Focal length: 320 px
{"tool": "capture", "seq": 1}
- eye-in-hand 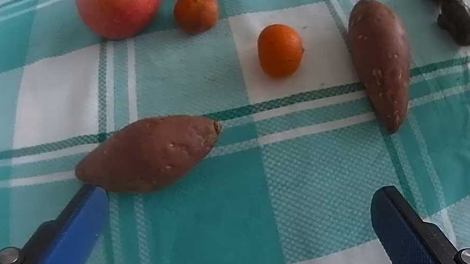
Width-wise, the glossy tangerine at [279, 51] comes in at 2.7 centimeters.
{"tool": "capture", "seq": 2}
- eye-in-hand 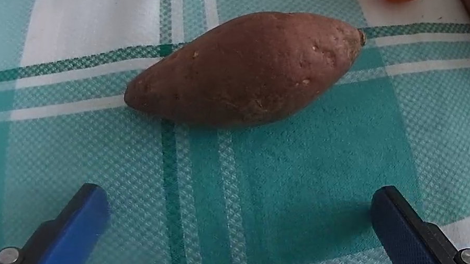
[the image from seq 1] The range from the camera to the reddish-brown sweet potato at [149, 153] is 15.0 centimeters.
